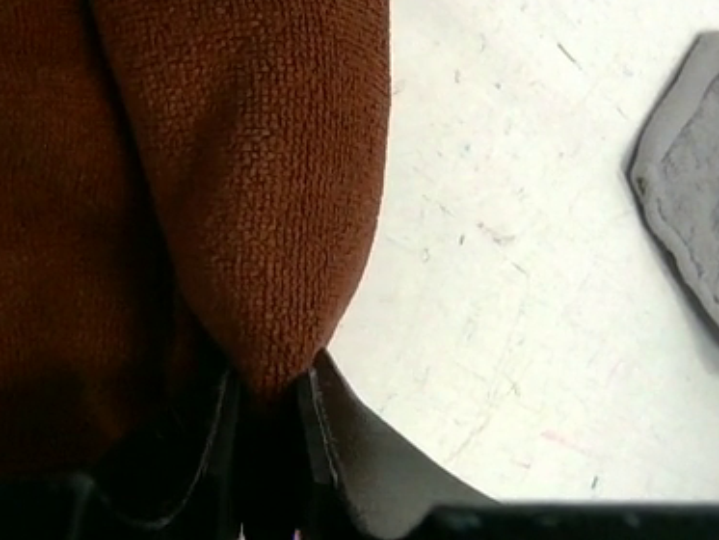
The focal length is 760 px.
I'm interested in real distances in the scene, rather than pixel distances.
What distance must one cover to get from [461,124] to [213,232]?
97 millimetres

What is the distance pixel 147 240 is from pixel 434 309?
0.280 ft

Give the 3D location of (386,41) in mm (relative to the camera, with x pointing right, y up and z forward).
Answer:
(5, 42, 141)

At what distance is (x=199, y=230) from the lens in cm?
12.5

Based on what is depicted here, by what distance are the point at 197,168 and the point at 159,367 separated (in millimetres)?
46

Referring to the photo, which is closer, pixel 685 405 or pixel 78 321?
pixel 78 321

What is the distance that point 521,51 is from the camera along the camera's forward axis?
212mm

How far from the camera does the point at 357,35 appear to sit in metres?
0.132

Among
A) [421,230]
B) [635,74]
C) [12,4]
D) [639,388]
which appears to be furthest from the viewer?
[639,388]

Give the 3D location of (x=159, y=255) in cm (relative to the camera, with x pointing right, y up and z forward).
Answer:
(-4.0, 0.3, 14.6)

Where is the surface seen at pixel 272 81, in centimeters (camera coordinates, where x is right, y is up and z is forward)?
(-1.4, 3.1, 12.4)

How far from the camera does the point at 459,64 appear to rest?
197 millimetres

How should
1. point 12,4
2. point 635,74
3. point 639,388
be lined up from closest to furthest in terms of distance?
1. point 12,4
2. point 635,74
3. point 639,388

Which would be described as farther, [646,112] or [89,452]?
[646,112]

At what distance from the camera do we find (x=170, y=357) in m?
0.150

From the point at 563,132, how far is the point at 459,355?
0.242 feet

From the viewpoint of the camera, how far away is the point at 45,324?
0.134m

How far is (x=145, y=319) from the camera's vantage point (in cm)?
14.7

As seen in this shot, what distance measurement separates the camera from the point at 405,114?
0.186 m

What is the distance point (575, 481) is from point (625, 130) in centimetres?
11.5

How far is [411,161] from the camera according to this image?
0.623 ft

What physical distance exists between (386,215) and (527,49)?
67 millimetres
